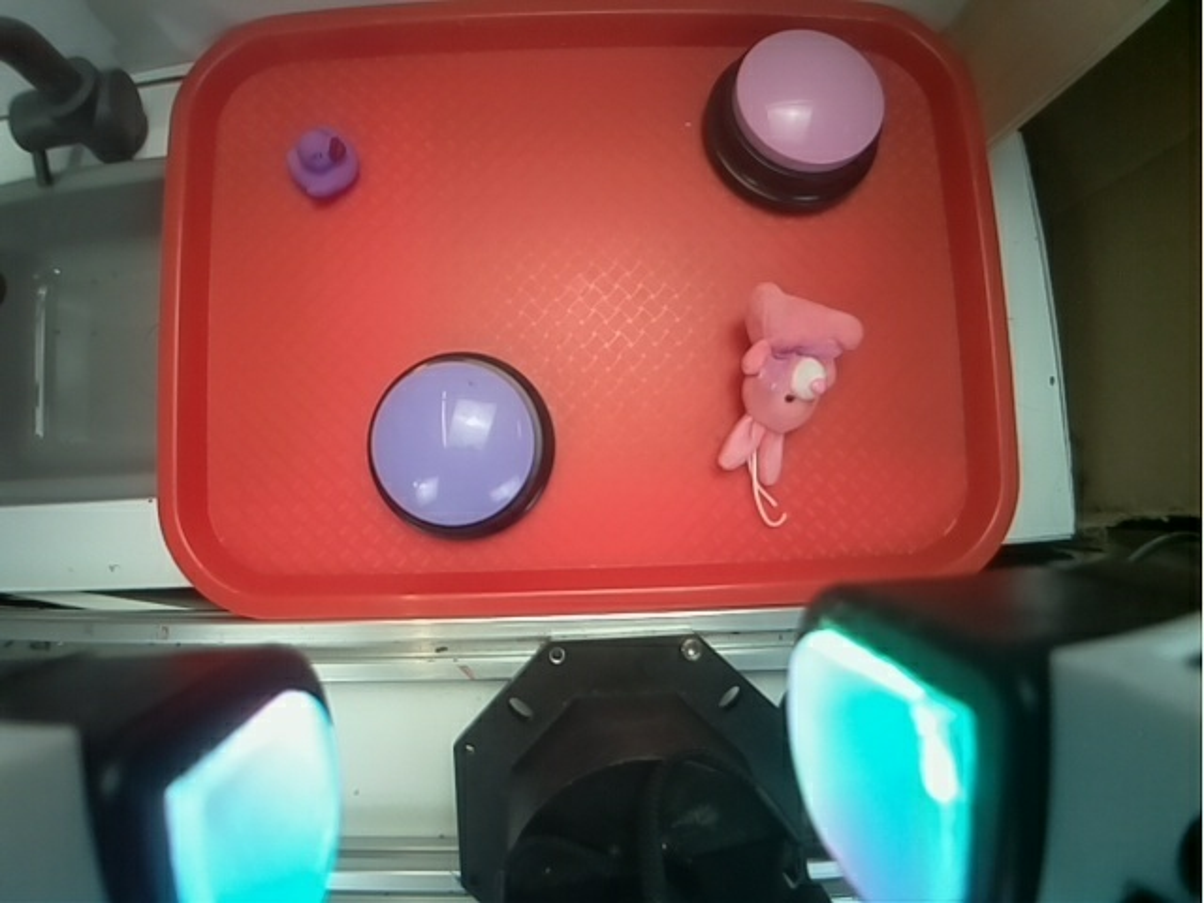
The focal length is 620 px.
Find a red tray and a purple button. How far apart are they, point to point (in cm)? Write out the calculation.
Red tray: pixel (567, 589), depth: about 28.3 cm
Purple button: pixel (456, 443), depth: about 27.2 cm
Gap across the image: about 8.2 cm
Depth gap = 28.3 - 27.2 = 1.1 cm
Total distance = sqrt(gap across the image^2 + depth gap^2) = sqrt(8.2^2 + 1.1^2) = 8.3 cm
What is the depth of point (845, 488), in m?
0.30
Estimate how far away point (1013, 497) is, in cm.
28.7
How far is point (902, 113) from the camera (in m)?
0.31
